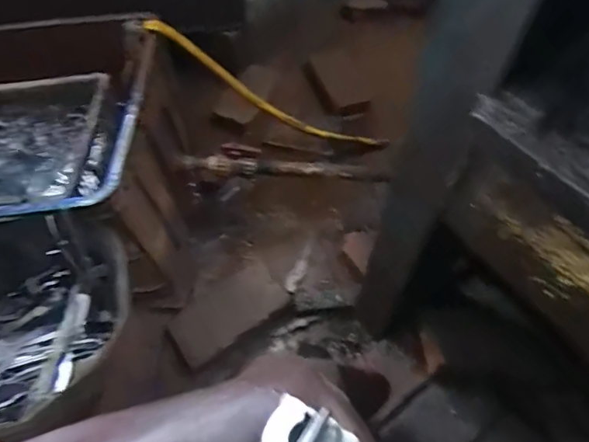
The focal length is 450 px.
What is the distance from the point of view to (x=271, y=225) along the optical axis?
1117 mm

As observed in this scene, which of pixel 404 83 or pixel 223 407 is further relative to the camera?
pixel 404 83

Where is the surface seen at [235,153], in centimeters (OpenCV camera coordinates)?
(-13.2, -15.2, 100.3)

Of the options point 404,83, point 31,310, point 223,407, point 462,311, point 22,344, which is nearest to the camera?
point 223,407

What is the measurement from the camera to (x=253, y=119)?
4.416 feet

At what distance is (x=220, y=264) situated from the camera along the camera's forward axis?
1.086m

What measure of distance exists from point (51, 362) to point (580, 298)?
2.857ft

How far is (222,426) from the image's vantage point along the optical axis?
40.9 centimetres

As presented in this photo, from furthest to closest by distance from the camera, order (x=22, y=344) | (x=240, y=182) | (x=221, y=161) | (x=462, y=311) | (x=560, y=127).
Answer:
(x=240, y=182), (x=221, y=161), (x=462, y=311), (x=22, y=344), (x=560, y=127)

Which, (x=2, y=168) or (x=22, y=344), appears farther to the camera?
(x=2, y=168)

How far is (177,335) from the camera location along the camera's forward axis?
2.993 ft

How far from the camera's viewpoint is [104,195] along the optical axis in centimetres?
69.6

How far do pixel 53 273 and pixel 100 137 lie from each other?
13.26 inches

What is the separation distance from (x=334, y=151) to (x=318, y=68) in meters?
0.281

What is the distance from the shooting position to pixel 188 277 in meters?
1.064

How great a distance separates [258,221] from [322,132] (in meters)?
0.330

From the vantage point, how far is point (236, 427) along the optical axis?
1.336ft

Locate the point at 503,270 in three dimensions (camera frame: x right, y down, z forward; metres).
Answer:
(0.379, 0.090, 0.808)

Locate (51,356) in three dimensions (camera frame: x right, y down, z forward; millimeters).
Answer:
(-355, 198, 658)

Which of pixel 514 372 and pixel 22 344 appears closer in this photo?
pixel 22 344

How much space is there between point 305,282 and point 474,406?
425mm

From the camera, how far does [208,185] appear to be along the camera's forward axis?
1154 mm

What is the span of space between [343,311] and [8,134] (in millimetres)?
858
